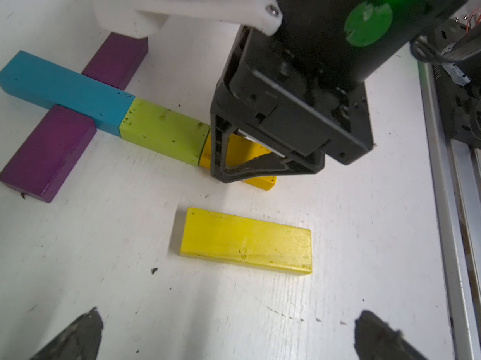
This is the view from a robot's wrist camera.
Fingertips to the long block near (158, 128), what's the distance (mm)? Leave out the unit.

138

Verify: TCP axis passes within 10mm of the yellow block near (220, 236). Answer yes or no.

no

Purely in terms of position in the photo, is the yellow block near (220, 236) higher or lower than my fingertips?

higher

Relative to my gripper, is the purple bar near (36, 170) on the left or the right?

left

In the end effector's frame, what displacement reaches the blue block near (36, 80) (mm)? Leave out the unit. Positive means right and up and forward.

-137, 62, 134

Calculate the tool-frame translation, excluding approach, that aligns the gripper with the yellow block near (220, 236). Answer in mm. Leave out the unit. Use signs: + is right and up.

-5, -23

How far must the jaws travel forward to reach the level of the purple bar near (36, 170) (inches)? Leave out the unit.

3

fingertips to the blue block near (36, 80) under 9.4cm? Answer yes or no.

no

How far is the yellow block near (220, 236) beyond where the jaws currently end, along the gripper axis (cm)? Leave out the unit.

8

